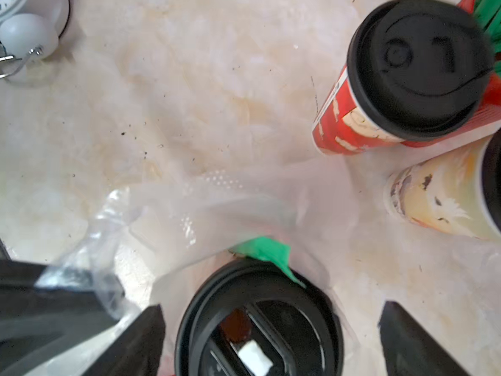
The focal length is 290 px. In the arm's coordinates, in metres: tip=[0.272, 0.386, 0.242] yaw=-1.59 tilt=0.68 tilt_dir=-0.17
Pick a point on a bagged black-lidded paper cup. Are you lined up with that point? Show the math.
Bagged black-lidded paper cup: pixel (257, 353)
Going straight down, the gripper lands at: (256, 295)
Error right in the picture ≈ 0.000 m
Error up in the picture ≈ -0.026 m
Picture right, in the arm's axes = (cos(yaw), sin(yaw)) = (cos(-1.59), sin(-1.59)) = (-0.019, -1.000)
Picture up, in the arm's axes = (-sin(yaw), cos(yaw)) = (1.000, -0.019)
Move = error right · picture right + error up · picture up = 0.000 · (-0.019, -1.000) + (-0.026) · (1.000, -0.019) = (-0.026, 0.000) m
New position = tip + move = (0.272, 0.386) + (-0.026, 0.000) = (0.246, 0.386) m
Distance to move = √((-0.026)² + 0.000²) = 0.026 m
Lined up (within 0.02 m)? 0.026 ≥ 0.02, so no
